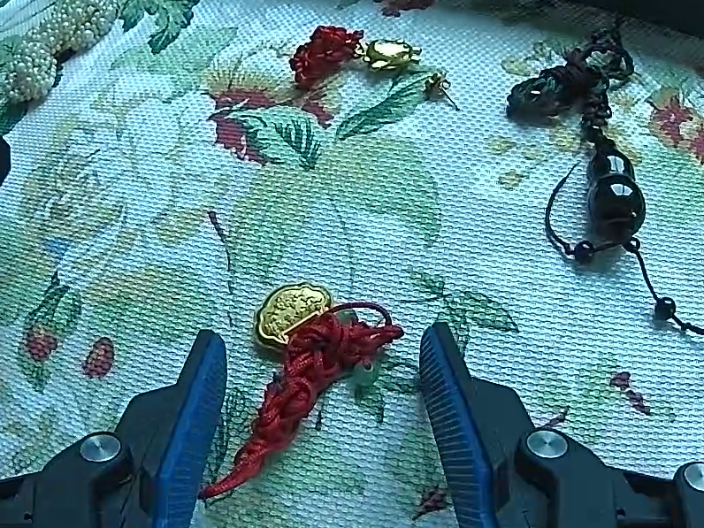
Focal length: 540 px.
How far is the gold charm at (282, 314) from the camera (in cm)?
13.2
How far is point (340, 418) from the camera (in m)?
0.123
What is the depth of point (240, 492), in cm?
11.6
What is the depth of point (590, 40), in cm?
17.5
